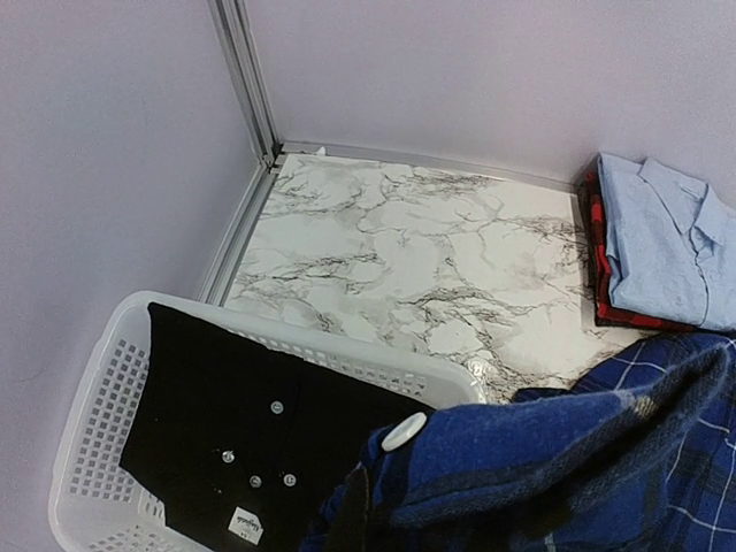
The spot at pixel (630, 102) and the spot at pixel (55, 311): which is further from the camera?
spot at pixel (630, 102)
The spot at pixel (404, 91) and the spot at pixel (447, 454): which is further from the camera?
spot at pixel (404, 91)
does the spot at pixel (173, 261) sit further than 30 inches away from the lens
no
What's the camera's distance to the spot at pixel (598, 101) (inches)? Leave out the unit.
15.3
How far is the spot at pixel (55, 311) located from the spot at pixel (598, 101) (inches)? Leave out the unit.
24.5
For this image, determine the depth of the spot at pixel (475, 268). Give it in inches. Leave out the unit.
17.6
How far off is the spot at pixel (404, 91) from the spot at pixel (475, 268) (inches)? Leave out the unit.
9.6
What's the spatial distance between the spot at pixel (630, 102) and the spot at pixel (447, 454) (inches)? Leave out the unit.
19.4
